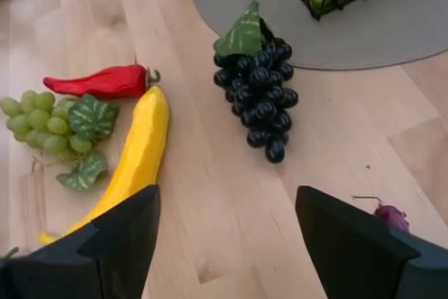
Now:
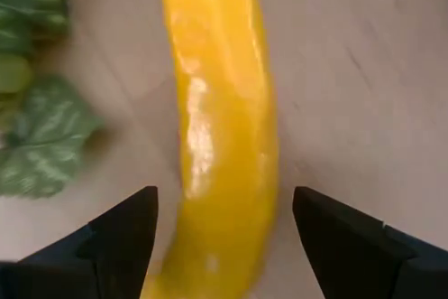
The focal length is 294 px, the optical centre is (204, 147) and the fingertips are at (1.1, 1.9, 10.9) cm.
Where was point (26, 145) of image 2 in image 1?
[79, 174]
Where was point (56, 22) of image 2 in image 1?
[106, 133]
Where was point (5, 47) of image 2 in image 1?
[85, 137]
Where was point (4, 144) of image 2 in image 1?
[71, 172]
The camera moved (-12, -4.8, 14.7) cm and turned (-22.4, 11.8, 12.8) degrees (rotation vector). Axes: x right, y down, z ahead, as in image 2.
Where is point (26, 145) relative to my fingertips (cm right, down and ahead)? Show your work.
In image 1: (79, 174)
Lens distortion: small
Corrected for the turn = (79, 174) rotated by (22.4, -11.8, -12.8) degrees = (-8, 93)
Shift in y = 93 - 145 = -52 px
Pixels from centre = 93 - 147 = -54 px
Depth = (focal length * move down - pixels from centre * move ahead) / shift = (294 * (-4.8) - (-54) * 14.7) / (-52) = (-1411.2 - (-793.8)) / (-52) = -617.4 / (-52) = 11.9 cm
Right of the camera = (x - centre x) * depth / focal length = (26 - 204) * 11.9 / 294 = -7.2 cm
Down from the camera = (y - centre y) * depth / focal length = (145 - 147) * 11.9 / 294 = -0.1 cm
From the fingertips = (right, down, depth) - fingertips = (-7.2, -0.1, 11.9) - (1.1, 1.9, 10.9) = (-8.3, -2.0, 1.0) cm
Between the fingers? no
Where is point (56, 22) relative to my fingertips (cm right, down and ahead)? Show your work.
In image 1: (106, 133)
Lens distortion: small
Corrected for the turn = (106, 133) rotated by (22.4, -11.8, -12.8) degrees = (4, 37)
Shift in x = 4 - 56 = -52 px
Pixels from centre = 4 - 204 = -200 px
Depth = (focal length * move right - pixels from centre * move ahead) / shift = (294 * (-12) - (-200) * 14.7) / (-52) = (-3528 - (-2940)) / (-52) = -588 / (-52) = 11.3 cm
Right of the camera = (x - centre x) * depth / focal length = (56 - 204) * 11.3 / 294 = -5.7 cm
Down from the camera = (y - centre y) * depth / focal length = (22 - 147) * 11.3 / 294 = -4.8 cm
From the fingertips = (right, down, depth) - fingertips = (-5.7, -4.8, 11.3) - (1.1, 1.9, 10.9) = (-6.8, -6.7, 0.4) cm
Between the fingers? no
